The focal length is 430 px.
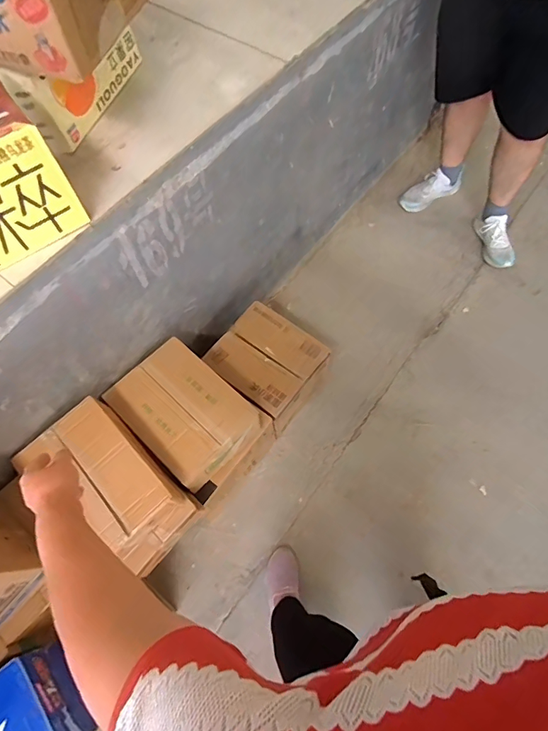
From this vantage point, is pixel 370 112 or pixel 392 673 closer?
pixel 392 673

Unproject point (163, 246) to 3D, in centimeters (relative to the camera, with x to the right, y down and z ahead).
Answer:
(-26.1, -28.1, 100.7)

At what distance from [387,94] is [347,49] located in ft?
1.433

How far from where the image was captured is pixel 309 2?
1135 millimetres

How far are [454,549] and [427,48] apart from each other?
164.6 centimetres

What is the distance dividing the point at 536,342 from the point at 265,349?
1171mm

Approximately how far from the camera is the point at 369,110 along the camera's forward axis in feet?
4.986

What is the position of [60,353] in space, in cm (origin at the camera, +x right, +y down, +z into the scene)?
(-46.9, -2.7, 94.1)

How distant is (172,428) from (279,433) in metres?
0.476

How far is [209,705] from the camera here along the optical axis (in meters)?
0.232

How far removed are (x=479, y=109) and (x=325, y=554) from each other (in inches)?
60.90

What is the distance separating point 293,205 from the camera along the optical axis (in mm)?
1424

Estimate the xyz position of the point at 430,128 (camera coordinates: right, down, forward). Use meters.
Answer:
(0.756, -1.142, 2.064)

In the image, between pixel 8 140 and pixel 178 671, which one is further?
pixel 8 140

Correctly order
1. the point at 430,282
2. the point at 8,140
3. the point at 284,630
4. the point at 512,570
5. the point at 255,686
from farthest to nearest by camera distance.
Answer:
the point at 430,282 > the point at 512,570 > the point at 284,630 > the point at 8,140 > the point at 255,686

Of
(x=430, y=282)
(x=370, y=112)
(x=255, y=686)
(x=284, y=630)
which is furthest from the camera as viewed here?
(x=430, y=282)

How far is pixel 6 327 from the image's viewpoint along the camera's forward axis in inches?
30.85

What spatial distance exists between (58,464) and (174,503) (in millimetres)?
454

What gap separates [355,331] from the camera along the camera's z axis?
1733mm

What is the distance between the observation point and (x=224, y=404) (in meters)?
1.129

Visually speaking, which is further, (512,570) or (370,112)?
(370,112)

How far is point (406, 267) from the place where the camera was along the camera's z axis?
1747 millimetres

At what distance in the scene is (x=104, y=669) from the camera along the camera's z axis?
313 mm
